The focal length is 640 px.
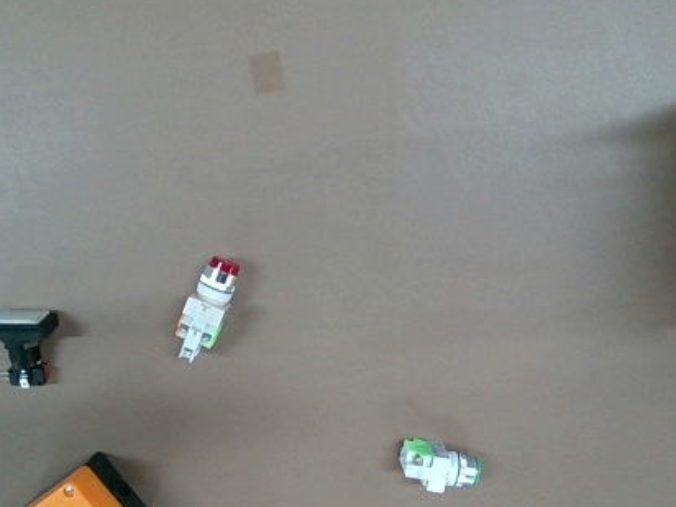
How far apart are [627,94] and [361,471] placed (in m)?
0.378

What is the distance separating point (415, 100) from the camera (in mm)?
509

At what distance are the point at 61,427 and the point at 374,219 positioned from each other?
32.0 cm

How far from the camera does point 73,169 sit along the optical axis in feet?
1.670

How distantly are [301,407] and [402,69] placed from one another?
0.287m

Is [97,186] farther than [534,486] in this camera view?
No

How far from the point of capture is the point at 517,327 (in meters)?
0.529

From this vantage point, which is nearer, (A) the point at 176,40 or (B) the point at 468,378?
(A) the point at 176,40

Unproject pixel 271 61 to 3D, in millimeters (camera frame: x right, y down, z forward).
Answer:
(-52, -148, 504)

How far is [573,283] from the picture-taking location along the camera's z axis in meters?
0.526

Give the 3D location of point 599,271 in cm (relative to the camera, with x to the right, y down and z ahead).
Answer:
(21.6, 1.5, 52.6)

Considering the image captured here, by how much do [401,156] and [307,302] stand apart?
140mm

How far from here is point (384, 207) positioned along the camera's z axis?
51.7cm

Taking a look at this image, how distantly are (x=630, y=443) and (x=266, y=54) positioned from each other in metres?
0.446

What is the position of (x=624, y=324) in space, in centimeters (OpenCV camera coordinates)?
(24.0, 6.0, 53.1)

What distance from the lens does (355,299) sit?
524mm

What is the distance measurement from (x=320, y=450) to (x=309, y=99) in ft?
0.956

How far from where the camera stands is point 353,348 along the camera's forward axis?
52.8 cm

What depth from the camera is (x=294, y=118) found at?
509 millimetres

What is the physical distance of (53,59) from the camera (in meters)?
0.500
